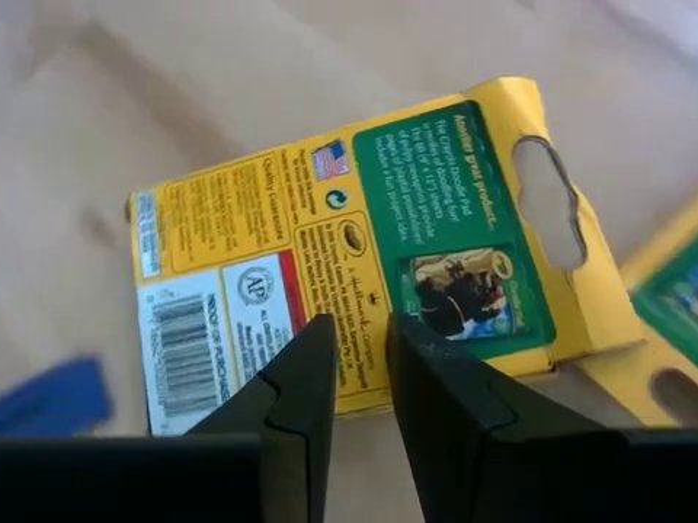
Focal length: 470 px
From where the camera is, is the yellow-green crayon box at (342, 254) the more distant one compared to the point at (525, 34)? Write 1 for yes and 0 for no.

0

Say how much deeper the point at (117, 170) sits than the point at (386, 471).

Approx. 34 mm.

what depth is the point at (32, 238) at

Approx. 148 mm.

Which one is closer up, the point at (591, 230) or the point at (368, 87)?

The point at (591, 230).

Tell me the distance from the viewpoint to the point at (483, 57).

Approx. 139 mm.

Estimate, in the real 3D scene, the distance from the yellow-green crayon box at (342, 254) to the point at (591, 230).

Approx. 56 mm.

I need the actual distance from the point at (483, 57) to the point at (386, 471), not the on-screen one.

Approx. 117 mm.

